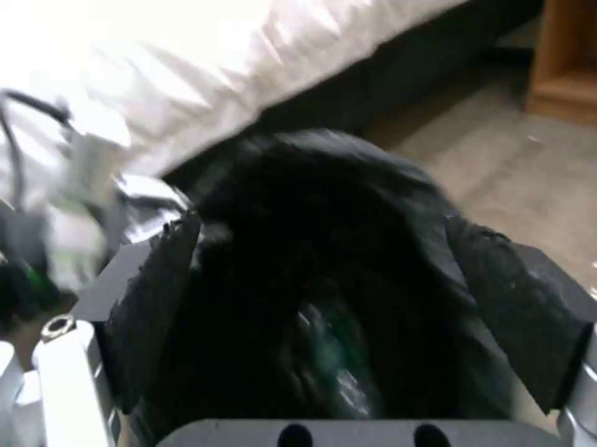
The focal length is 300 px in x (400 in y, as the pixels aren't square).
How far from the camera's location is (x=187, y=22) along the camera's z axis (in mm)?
450

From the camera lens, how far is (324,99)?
69.1 cm

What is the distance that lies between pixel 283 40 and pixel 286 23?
2.1 cm

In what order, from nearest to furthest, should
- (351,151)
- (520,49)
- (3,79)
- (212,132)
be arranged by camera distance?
(351,151) < (3,79) < (212,132) < (520,49)

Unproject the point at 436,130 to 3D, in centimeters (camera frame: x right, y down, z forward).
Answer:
(49.1, -25.5, 108.2)

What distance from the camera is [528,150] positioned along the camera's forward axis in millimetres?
888

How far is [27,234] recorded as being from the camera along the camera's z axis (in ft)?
0.654

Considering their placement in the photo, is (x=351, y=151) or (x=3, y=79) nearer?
(x=351, y=151)

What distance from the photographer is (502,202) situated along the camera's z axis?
0.769m

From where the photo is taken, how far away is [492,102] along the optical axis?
3.724ft

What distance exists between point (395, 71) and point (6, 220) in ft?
2.610

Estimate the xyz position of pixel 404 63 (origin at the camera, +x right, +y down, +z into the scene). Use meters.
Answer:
(0.275, -0.320, 0.793)

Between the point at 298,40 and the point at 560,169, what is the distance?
0.757 meters

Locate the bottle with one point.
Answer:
[327, 357]

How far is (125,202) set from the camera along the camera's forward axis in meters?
0.239

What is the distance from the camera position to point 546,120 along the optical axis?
3.211 feet

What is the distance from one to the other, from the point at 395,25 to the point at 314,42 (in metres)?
0.228

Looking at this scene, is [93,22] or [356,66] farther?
[356,66]
